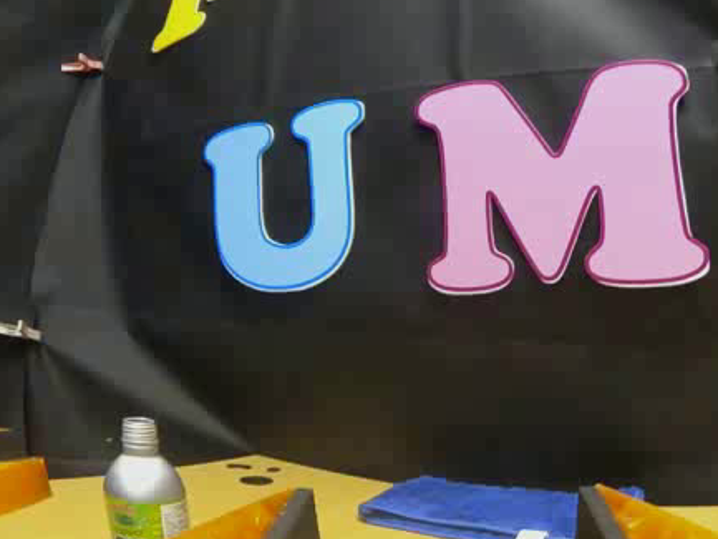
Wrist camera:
From this vantage point, how far off is point <146, 174>? In mm, please.
Answer: 1178 mm
From this vantage point, how far off is point <380, 385>? In mm, please.
Answer: 826 mm
From this vantage point, how far off is point <50, 178>? In mm, please.
Answer: 1299 mm
From this vantage point, how far off is the bottle located at <145, 495>? In mm, please.
Answer: 343 mm
From this vantage point, how far off is point <216, 440>? In mm, please.
Answer: 1022 mm
From this vantage point, how far off is point <428, 204>? In mm, please.
Answer: 779 mm
Depth check: which is nearer the camera, point <519, 349> or point <693, 176>?
Answer: point <693, 176>
Find the distance between the bottle located at <145, 495> and point <146, 174>. In mm, please.
Answer: 1002 mm
